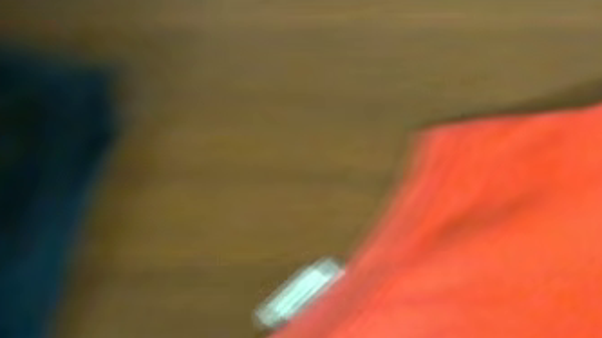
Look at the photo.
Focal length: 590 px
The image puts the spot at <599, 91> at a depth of 10.9 in.
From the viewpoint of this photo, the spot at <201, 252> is 10.9 in away.
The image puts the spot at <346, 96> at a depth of 11.4 in.
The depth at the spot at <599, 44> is 11.2 in.
